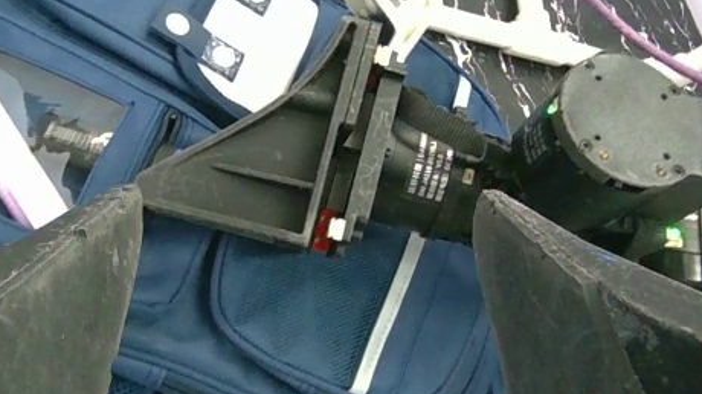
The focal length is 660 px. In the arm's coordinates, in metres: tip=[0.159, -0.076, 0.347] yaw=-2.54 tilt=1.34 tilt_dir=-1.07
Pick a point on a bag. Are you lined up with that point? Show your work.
Bag: pixel (290, 306)
Spot straight below the gripper: (105, 352)
Error right in the image ≈ 0.072 m
Error up in the image ≈ 0.013 m
Image right, in the arm's axes = (cos(yaw), sin(yaw)) = (cos(-2.54), sin(-2.54)) = (-0.824, -0.566)
Image up, in the arm's axes = (-sin(yaw), cos(yaw)) = (0.566, -0.824)
Move = error right * image right + error up * image up = 0.072 * (-0.824, -0.566) + 0.013 * (0.566, -0.824) = (-0.052, -0.051) m
Target = tip + move = (0.159, -0.076) + (-0.052, -0.051) = (0.107, -0.127) m
Length of the move = sqrt((-0.052)^2 + (-0.051)^2) = 0.073 m
Lined up (within 0.02 m)? 0.073 >= 0.02, so no
